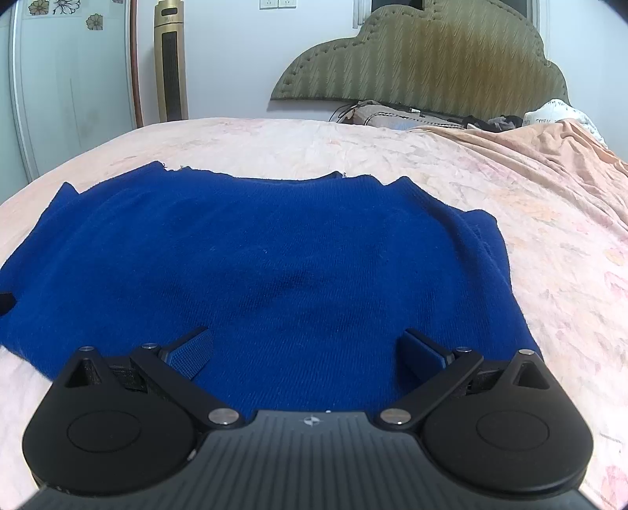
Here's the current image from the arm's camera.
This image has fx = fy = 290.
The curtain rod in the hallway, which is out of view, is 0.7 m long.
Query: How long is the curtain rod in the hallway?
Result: 0.7 m
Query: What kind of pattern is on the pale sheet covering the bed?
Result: A faint floral pattern
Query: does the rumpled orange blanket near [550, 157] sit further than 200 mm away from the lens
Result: Yes.
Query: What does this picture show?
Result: A blue cloth lies spread on a bed with a pale floral sheet, seen from above a dark gripper, with a padded headboard and a tall gold appliance in the background.
